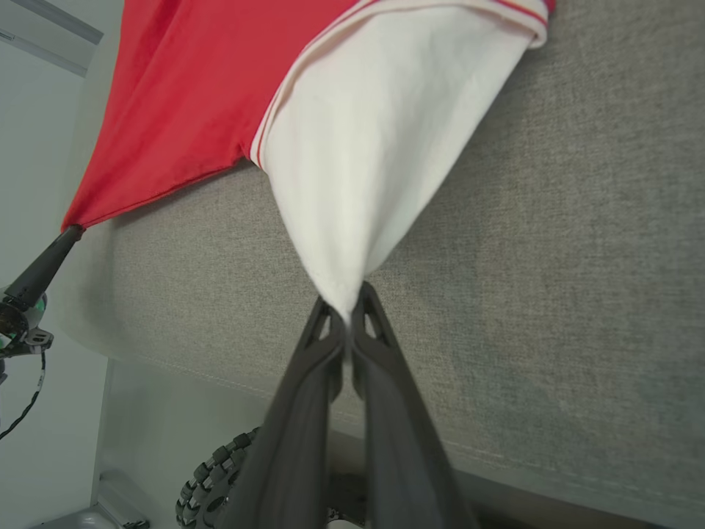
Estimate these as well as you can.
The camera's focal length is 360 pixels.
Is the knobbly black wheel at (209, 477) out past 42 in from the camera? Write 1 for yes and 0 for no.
0

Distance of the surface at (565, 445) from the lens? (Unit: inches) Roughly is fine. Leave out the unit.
5

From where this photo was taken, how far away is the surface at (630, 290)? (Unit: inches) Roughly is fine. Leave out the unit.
4

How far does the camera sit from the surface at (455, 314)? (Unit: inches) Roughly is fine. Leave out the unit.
6

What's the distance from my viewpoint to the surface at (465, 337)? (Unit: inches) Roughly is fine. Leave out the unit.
6

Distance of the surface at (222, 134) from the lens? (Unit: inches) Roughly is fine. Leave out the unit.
9

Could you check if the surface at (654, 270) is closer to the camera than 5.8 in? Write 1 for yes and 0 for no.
1

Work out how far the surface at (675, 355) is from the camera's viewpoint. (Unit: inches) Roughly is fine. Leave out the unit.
4

